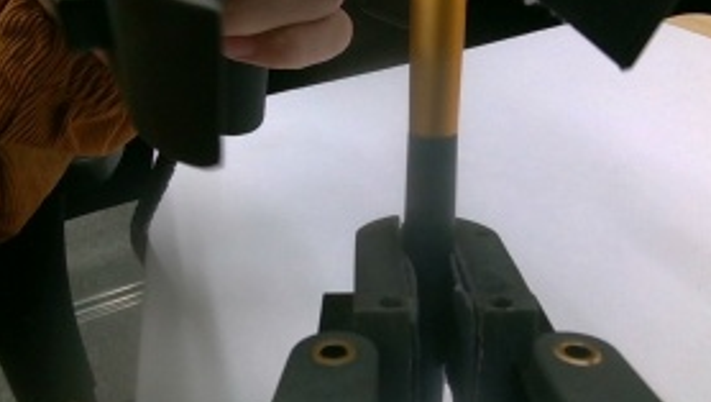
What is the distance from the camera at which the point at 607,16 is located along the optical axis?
11.1 centimetres

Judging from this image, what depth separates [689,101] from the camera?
0.407m

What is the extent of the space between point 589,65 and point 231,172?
321 mm

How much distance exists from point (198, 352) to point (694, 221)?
0.273 metres

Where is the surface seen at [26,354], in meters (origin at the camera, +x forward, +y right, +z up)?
(0.458, -0.272, -0.128)

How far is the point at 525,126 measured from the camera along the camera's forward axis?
414mm

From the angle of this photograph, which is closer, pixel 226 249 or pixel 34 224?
pixel 226 249

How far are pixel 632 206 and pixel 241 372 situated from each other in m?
0.235

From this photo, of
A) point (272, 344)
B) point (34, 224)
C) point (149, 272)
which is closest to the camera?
point (272, 344)

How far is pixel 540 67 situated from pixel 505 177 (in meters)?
0.186

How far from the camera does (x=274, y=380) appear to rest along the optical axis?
0.830 feet

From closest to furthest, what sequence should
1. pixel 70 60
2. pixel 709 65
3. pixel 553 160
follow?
pixel 70 60
pixel 553 160
pixel 709 65

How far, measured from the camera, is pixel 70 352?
1.562 feet

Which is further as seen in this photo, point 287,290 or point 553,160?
point 553,160

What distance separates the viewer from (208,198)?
40.1cm

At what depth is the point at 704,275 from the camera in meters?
0.263

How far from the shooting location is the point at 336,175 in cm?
39.6

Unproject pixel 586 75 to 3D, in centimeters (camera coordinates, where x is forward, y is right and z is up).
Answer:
(47.1, 19.7, 10.6)

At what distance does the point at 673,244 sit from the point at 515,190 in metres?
0.096

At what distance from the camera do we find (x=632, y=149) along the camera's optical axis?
36.5 cm

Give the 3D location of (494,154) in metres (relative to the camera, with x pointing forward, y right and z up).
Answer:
(0.387, 0.098, 0.032)

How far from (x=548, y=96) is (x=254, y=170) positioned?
0.242 metres

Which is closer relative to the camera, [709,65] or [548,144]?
[548,144]
